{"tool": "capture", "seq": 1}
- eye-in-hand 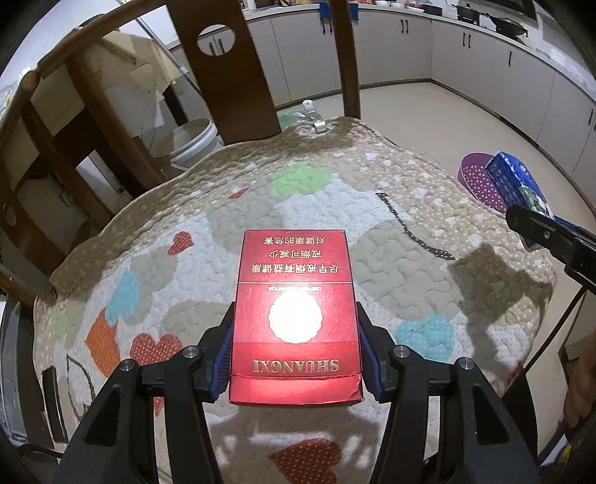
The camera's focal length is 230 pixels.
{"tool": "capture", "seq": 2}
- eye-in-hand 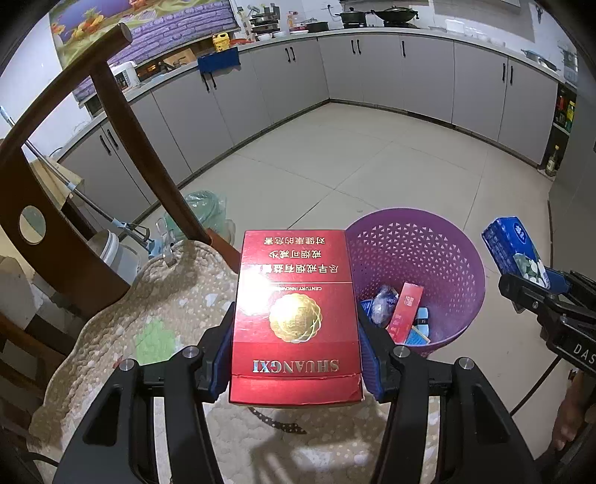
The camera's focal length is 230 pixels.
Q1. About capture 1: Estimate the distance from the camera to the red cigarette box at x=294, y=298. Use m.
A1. 0.097 metres

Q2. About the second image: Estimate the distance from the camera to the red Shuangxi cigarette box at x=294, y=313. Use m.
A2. 0.093 metres

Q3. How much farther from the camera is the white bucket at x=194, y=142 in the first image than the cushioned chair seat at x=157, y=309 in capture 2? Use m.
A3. 0.412 metres

